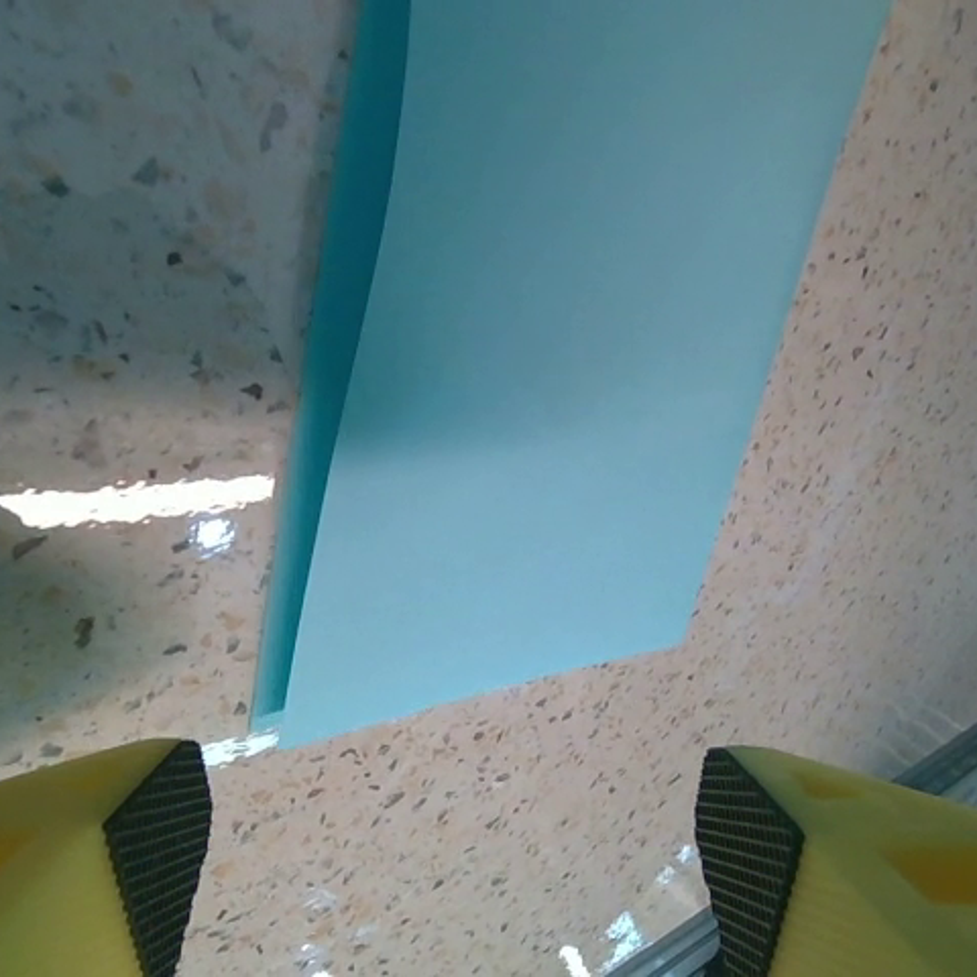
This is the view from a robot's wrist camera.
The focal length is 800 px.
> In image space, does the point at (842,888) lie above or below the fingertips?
below
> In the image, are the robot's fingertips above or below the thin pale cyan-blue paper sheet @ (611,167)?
below
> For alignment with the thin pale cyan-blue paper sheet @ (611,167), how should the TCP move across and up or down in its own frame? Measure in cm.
2.2 centimetres right, 6.2 centimetres up
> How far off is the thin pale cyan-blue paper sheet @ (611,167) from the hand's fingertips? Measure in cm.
about 8.5 centimetres
